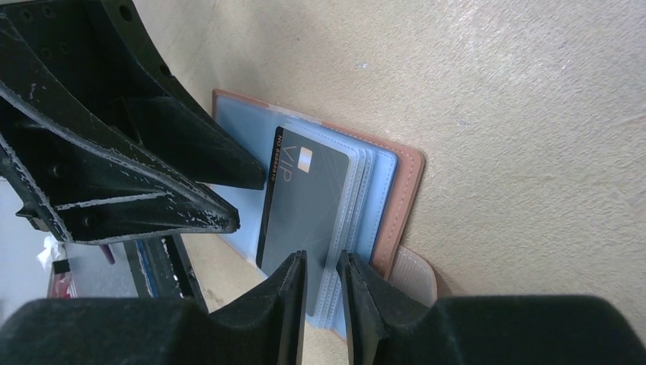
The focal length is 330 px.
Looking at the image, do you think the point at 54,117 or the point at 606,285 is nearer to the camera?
the point at 606,285

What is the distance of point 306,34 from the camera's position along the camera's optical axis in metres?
0.171

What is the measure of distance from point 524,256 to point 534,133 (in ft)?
0.135

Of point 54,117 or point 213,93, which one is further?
point 213,93

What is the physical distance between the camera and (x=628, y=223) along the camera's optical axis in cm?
9.2

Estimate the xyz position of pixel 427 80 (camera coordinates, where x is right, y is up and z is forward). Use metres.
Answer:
(0.039, 0.041, 0.129)

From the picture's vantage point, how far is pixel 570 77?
0.321ft

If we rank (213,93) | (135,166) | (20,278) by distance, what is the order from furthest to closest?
(20,278)
(213,93)
(135,166)

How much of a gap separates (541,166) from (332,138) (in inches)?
3.15

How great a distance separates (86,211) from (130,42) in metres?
0.087

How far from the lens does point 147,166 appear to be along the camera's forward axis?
0.145m

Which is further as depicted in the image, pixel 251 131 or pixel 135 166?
pixel 251 131

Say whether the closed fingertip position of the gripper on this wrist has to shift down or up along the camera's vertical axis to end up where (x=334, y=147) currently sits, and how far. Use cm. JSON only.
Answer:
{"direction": "up", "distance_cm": 5.3}

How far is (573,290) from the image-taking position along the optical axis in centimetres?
10.2

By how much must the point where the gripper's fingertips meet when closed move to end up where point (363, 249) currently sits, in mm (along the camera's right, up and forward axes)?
(18, 8, 1)

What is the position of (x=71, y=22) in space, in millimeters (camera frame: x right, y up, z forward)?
(-120, 77, 153)

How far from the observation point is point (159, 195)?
15.5 cm

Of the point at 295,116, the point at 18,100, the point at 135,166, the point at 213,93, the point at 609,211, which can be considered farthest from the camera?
the point at 213,93

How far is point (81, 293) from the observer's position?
0.649 m

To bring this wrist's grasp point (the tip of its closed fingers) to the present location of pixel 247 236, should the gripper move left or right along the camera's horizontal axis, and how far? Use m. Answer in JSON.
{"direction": "left", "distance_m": 0.049}

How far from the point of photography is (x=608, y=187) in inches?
3.71

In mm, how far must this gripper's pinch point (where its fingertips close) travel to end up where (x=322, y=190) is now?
35

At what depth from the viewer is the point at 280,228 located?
0.178 metres

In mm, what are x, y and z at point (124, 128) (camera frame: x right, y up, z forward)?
(-114, 32, 183)

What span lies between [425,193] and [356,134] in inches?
1.66

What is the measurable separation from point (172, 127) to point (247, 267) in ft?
0.347

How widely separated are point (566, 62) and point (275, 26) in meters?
0.146
